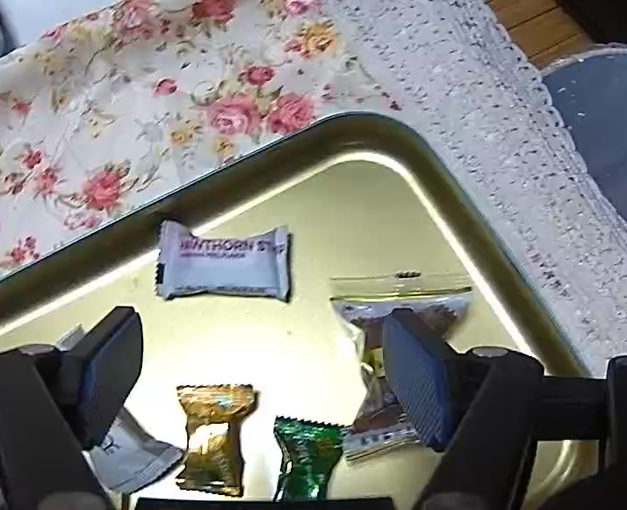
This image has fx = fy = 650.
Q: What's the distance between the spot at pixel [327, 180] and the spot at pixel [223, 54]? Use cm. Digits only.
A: 10.6
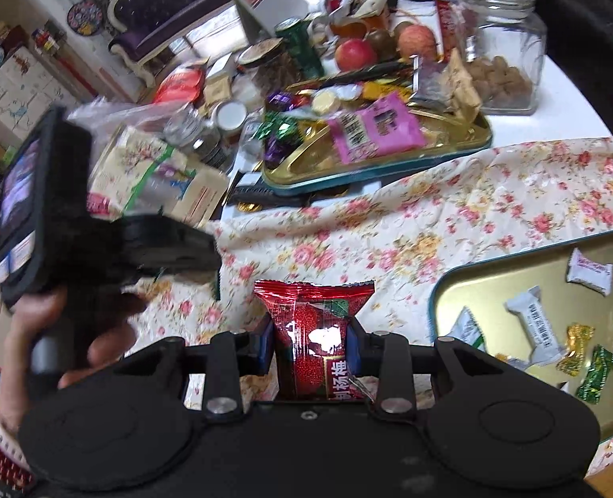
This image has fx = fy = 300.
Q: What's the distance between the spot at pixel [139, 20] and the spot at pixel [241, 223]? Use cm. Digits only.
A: 254.7
